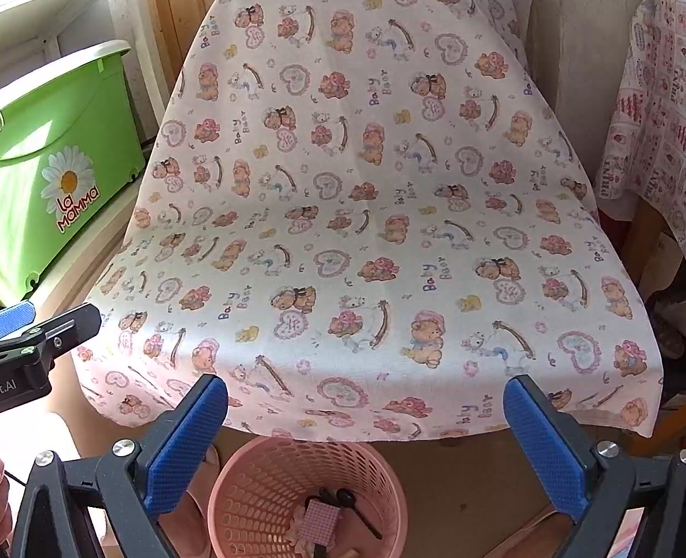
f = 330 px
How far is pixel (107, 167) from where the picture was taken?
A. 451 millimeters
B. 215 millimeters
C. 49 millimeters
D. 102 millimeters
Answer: A
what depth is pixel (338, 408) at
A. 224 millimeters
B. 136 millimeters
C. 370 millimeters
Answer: A
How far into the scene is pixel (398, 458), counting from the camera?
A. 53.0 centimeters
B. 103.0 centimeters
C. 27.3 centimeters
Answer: A
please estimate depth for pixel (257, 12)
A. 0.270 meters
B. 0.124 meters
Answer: A
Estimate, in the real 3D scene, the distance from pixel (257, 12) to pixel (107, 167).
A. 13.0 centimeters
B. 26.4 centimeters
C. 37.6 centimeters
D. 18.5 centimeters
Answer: C
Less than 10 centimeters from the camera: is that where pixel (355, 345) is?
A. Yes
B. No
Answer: B
